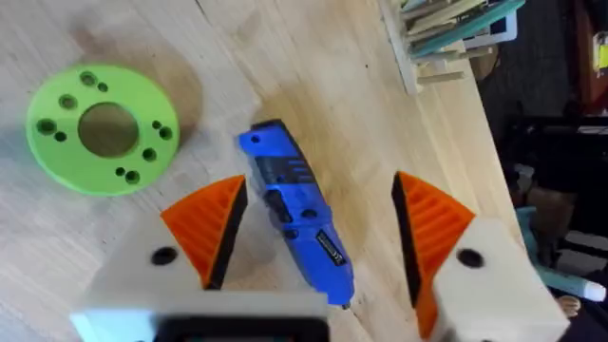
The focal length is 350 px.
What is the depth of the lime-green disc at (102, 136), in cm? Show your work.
True size ≈ 8.6 cm
Endpoints: (102, 65), (102, 195)
Apparent size = 195 - 65 = 130 px
Distance from the camera = focal length · true size / apparent size = 350 · 8.6 / 130 = 23.2 cm
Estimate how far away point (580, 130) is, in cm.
251.2
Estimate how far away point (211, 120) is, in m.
0.293
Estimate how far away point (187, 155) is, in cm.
28.4
